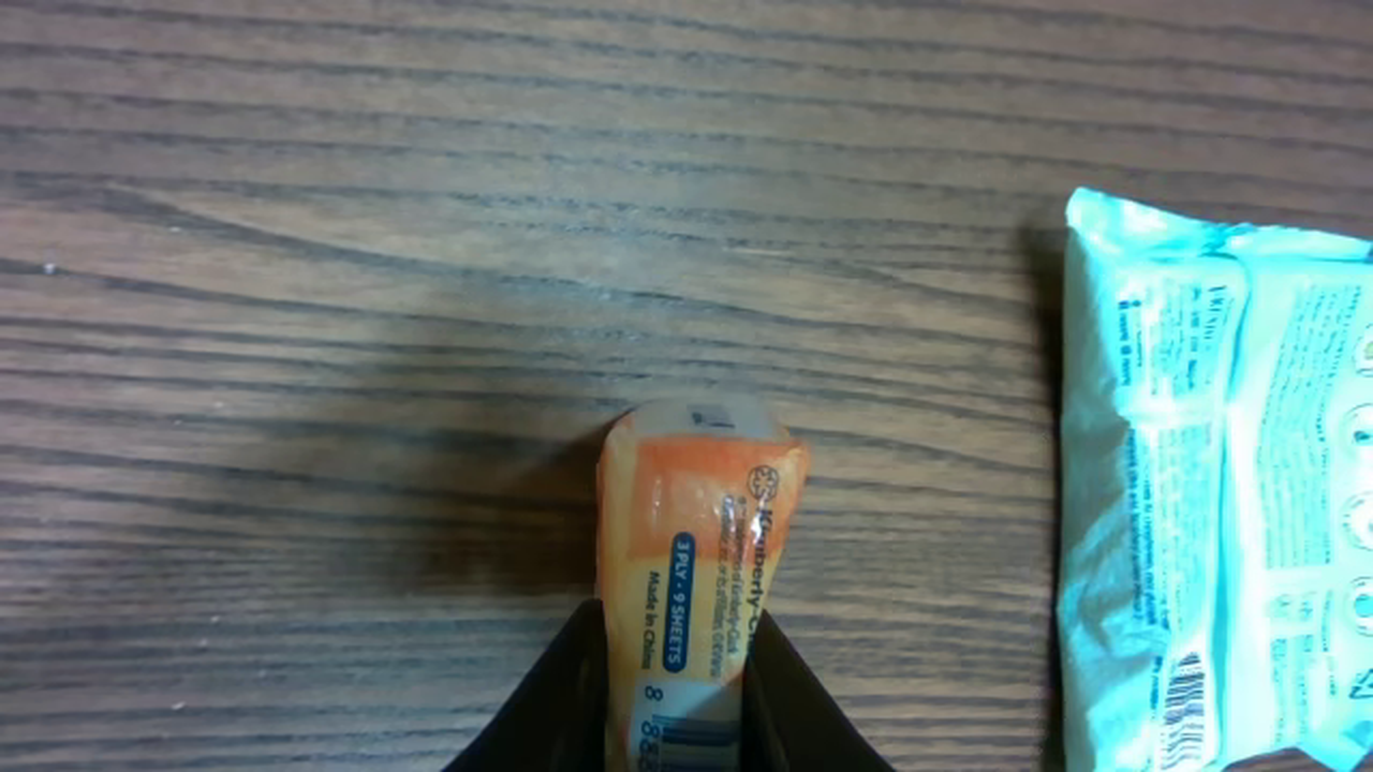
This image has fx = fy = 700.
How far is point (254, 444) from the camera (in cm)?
11.9
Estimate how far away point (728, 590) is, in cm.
7.5
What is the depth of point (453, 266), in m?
0.128
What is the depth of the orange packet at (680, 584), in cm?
7.8
